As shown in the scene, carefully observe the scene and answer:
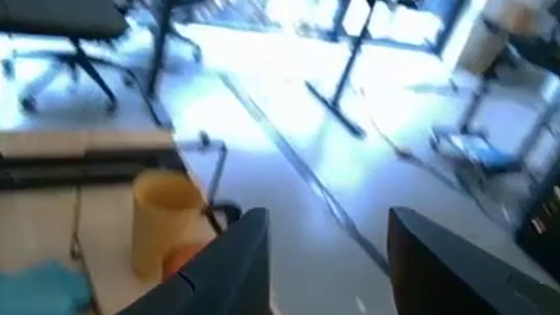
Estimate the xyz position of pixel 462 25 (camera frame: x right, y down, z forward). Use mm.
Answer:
(1642, -1187, 4476)

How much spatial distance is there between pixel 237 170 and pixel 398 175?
1066 mm

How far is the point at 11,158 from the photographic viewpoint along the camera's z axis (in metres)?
0.827

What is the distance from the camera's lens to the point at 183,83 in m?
3.250

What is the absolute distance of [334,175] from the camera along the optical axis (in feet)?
9.522

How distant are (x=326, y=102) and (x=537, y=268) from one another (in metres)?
1.796

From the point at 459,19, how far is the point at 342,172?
2.359 metres

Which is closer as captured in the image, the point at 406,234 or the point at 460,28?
the point at 406,234

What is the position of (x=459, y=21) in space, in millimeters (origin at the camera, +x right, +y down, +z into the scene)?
(1612, -1227, 4467)

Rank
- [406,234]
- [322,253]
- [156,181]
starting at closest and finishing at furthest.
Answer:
[406,234] → [156,181] → [322,253]

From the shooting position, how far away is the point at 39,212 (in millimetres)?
765

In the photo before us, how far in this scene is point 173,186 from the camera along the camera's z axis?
2.216ft

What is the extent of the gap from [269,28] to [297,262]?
243.8 cm

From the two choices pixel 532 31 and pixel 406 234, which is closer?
pixel 406 234

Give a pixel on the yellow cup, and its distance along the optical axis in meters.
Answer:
(161, 219), 0.628 meters

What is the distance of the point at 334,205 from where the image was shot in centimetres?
264.9

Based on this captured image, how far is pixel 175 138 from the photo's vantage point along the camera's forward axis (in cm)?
104.3

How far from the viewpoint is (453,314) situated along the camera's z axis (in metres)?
0.074
